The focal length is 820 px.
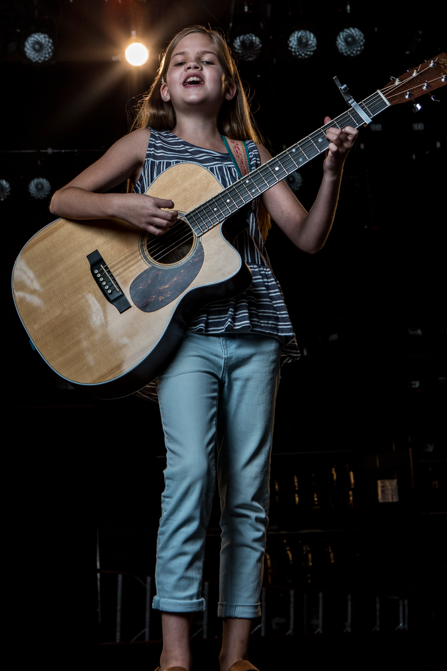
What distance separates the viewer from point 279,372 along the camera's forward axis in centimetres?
167

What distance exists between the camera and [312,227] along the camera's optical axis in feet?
5.63

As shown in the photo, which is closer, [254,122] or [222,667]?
[222,667]

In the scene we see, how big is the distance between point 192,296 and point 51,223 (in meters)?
0.34

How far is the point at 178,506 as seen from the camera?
1.48 m

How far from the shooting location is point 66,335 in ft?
5.39

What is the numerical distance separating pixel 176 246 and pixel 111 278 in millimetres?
147

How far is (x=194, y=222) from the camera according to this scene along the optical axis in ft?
5.30

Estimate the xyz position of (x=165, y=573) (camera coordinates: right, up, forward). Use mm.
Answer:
(-105, -426, 1479)

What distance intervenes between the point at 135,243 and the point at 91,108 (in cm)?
519

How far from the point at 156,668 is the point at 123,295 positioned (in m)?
0.72

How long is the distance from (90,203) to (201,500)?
0.63 metres

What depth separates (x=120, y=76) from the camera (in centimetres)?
636

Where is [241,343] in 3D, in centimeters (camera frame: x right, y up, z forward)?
(3, -2, 158)

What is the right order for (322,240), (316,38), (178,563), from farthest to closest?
(316,38)
(322,240)
(178,563)

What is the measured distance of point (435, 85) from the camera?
179cm

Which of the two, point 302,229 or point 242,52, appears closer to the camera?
point 302,229

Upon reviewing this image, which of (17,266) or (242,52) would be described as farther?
(242,52)

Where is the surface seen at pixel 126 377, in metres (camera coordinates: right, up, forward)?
(-0.18, -0.08, 1.56)

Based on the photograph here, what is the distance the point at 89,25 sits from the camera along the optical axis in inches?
235

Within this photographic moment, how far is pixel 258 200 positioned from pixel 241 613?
2.80 feet

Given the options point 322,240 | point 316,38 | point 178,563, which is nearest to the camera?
point 178,563

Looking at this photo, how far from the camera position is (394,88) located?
69.8 inches
